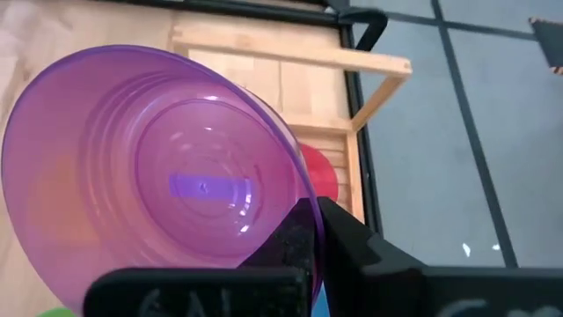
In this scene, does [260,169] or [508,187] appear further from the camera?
[508,187]

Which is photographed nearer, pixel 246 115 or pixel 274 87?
pixel 246 115

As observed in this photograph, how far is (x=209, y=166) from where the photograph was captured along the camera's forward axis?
0.136m

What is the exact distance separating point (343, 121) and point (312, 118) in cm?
4.9

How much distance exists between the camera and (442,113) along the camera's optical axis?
5.335 ft

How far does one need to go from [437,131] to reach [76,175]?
5.730ft

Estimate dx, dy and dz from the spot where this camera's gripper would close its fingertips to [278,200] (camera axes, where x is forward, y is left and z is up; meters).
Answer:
(0.020, 0.012, 0.001)

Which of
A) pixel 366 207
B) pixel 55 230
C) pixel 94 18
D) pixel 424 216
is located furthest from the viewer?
pixel 424 216

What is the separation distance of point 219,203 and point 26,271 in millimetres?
339

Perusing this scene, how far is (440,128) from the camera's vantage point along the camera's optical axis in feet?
5.204

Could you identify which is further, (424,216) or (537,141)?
(537,141)

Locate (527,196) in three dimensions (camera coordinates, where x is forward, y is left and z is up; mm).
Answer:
(1522, -1328, -194)

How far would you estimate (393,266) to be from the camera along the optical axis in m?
0.057

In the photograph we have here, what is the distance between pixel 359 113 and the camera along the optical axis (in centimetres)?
40.9

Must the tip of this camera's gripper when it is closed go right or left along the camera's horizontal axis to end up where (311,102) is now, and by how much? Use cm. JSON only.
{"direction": "right", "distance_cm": 3.8}

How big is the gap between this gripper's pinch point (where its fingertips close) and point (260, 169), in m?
0.033

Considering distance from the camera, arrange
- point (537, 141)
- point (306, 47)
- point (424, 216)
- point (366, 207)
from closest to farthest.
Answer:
point (306, 47) → point (366, 207) → point (424, 216) → point (537, 141)

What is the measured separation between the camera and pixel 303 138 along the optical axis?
0.447 meters

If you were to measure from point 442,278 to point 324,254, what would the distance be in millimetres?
53

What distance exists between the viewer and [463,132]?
160.3 centimetres

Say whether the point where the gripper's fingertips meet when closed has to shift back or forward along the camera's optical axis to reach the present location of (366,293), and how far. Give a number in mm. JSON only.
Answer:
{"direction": "back", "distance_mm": 54}

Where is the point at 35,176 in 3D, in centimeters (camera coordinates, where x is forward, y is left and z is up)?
(11.1, 9.8, -0.6)

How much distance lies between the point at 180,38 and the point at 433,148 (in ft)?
5.106

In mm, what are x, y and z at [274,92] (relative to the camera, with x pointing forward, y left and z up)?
(466, 14, 112)

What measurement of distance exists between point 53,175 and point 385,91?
328 millimetres

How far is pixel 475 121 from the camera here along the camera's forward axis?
1.647 m

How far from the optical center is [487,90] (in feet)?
5.754
